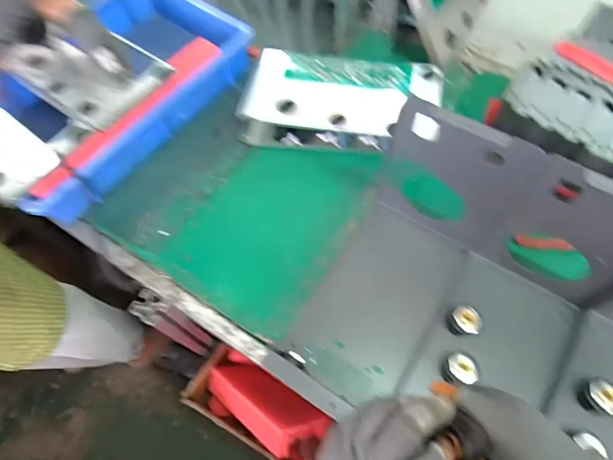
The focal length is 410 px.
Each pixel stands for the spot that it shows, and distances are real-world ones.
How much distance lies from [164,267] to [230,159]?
0.646 ft

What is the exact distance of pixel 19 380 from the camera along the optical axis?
1282 millimetres

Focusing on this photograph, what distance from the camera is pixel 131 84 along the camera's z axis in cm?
61.0

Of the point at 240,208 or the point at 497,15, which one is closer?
the point at 240,208

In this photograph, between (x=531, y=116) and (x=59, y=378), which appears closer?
(x=531, y=116)

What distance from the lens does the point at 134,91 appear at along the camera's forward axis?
602 millimetres

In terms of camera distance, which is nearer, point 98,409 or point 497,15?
point 497,15

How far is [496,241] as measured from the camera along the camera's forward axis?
0.538m

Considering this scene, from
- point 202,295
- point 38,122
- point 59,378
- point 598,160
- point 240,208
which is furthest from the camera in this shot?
point 59,378

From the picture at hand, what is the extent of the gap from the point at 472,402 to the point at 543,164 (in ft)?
0.749

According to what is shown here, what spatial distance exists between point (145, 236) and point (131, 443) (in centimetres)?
86.9

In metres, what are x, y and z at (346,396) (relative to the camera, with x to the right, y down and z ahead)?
(0.048, 0.199, 0.487)

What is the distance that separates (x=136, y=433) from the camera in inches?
45.98

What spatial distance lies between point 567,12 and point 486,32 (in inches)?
5.12

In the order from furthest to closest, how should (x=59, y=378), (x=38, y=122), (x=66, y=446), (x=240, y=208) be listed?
(x=59, y=378), (x=66, y=446), (x=38, y=122), (x=240, y=208)

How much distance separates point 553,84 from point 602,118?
0.066 meters

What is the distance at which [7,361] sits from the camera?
0.706 meters

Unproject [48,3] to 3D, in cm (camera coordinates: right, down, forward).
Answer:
(-37.9, -33.2, 59.9)

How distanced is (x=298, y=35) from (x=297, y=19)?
0.146ft

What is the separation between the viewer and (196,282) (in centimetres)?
56.4

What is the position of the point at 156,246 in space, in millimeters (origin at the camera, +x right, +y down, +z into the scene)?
(-216, 23, 586)

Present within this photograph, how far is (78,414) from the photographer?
3.952 ft

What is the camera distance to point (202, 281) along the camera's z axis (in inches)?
22.23
